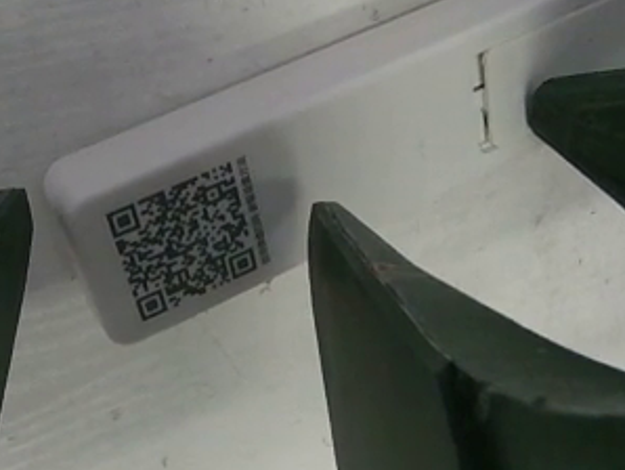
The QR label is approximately 3 centimeters in width.
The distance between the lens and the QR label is 16 centimeters.
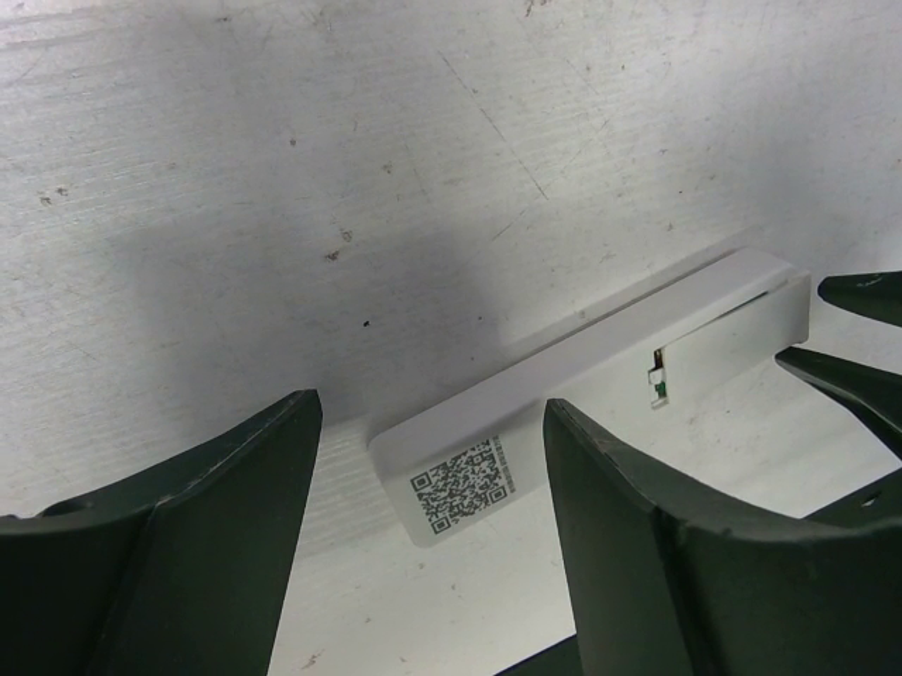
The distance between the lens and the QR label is 16 centimeters.
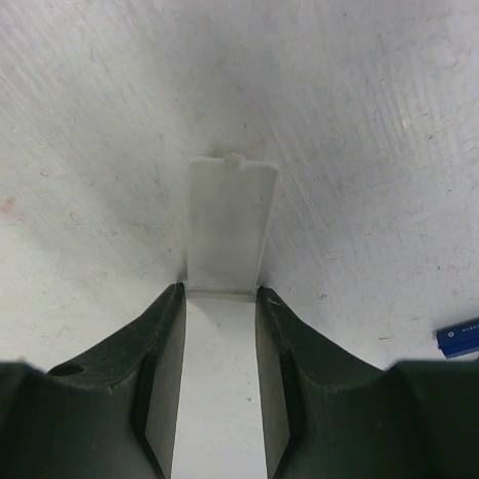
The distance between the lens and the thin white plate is 12 centimeters.
